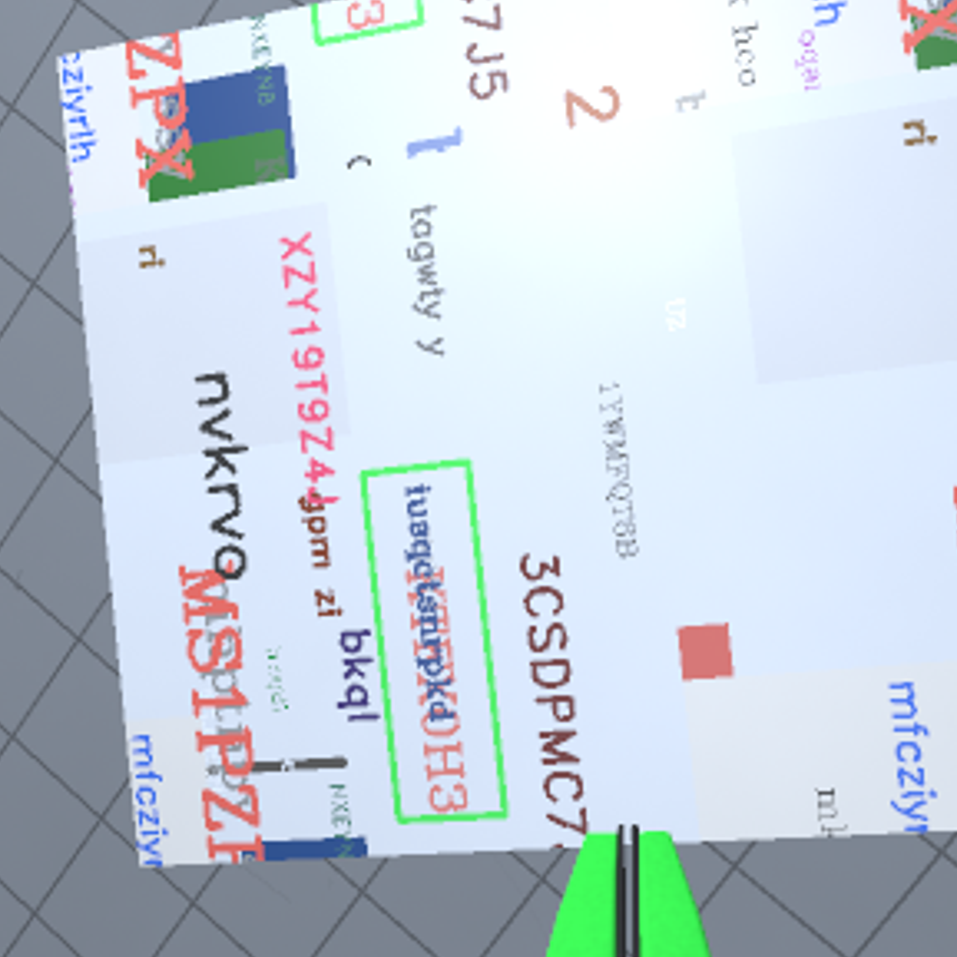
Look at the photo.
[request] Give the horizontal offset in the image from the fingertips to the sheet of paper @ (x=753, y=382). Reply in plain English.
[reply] 2.9 cm to the right to line up with the sheet of paper.
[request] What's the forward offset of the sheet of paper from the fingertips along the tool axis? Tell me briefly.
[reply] 17.7 cm forward.
